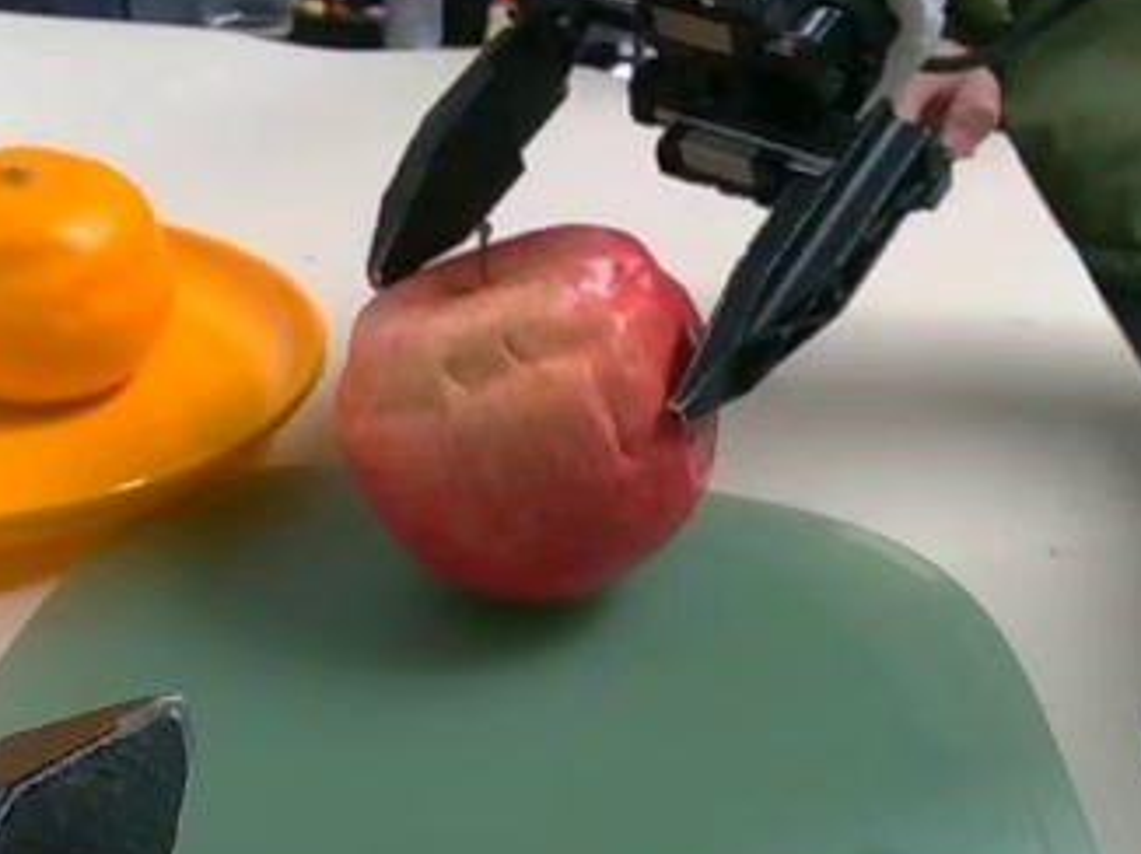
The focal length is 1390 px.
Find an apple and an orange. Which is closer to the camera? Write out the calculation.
Apple: at (512, 435), depth ≈ 25.9 cm
Orange: at (22, 260), depth ≈ 33.3 cm
Depths: 25.9 < 33.3
Closer: apple
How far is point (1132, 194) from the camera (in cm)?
76.1
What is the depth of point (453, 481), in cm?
26.6
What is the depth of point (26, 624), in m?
0.292
